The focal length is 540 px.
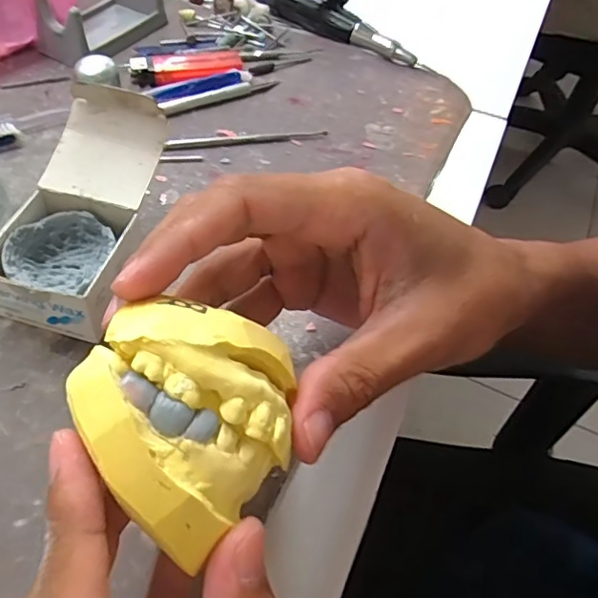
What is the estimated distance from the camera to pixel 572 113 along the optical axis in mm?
1548

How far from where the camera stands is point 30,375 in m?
0.224

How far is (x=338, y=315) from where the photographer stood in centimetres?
23.7

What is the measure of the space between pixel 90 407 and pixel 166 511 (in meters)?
0.029

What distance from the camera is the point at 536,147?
61.00 inches

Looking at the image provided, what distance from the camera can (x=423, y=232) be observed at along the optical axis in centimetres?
18.4

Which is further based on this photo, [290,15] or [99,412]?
[290,15]

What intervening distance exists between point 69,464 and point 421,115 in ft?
1.071

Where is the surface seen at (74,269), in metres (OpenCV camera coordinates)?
(-0.108, -0.014, 0.245)

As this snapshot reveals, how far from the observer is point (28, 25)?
37.3cm

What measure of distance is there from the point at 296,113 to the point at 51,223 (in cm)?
18.5

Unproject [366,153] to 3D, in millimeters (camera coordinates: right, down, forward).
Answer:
(39, -91, 341)

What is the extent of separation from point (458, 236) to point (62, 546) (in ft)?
0.498

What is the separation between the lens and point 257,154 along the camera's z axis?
0.328m

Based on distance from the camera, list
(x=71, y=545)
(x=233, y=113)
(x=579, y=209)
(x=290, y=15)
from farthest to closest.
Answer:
(x=579, y=209), (x=290, y=15), (x=233, y=113), (x=71, y=545)

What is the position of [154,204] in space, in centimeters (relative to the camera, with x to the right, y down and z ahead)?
(-8.3, -5.4, 29.3)

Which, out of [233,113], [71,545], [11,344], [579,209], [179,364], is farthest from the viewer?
[579,209]

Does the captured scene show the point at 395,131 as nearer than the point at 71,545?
No

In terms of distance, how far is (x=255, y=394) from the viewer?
14.1 cm

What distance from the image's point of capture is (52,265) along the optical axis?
0.247 m

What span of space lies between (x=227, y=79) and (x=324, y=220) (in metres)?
0.236

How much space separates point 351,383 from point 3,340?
0.163 metres

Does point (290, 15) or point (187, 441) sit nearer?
point (187, 441)
